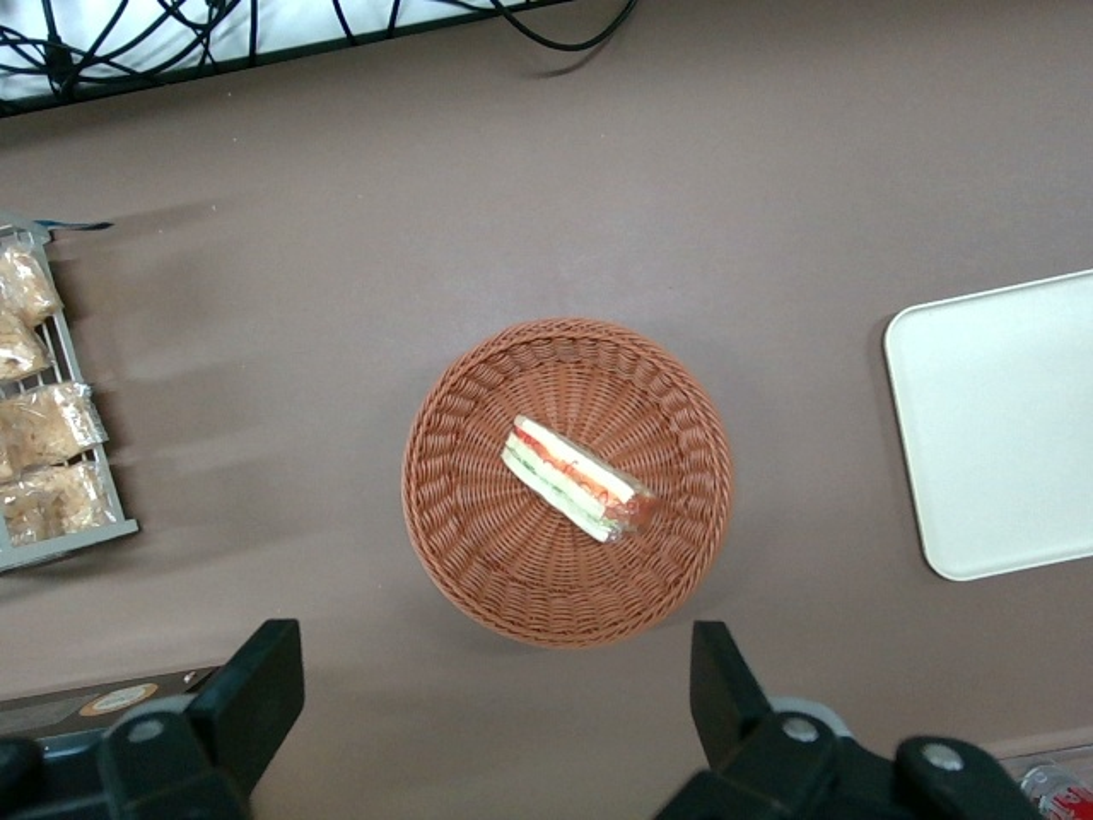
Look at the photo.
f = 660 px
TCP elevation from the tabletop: 479 millimetres
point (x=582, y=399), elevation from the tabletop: 15 millimetres
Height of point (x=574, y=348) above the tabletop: 34 millimetres
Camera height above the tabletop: 641 millimetres
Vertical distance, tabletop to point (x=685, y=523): 25 millimetres
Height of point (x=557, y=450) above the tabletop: 76 millimetres
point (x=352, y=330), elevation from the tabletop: 0 millimetres
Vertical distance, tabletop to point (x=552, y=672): 0 millimetres
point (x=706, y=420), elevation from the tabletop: 54 millimetres
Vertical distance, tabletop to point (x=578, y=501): 102 millimetres
